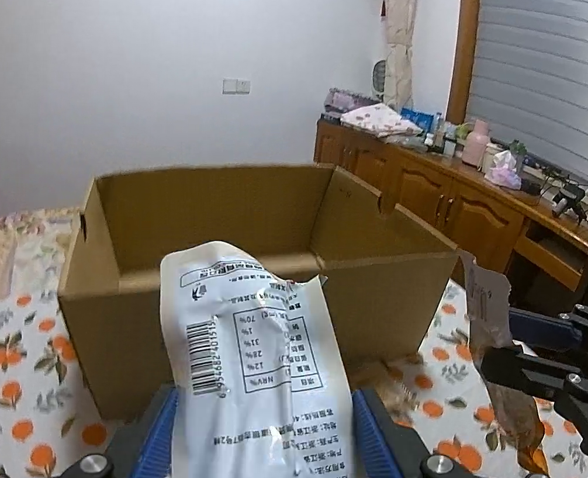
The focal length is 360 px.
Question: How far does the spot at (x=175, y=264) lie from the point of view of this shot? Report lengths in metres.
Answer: 0.138

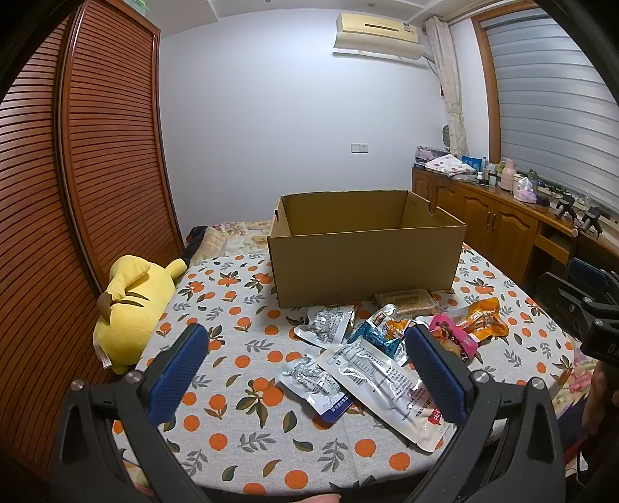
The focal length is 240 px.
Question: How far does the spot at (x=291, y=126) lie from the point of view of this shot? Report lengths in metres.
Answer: 1.892

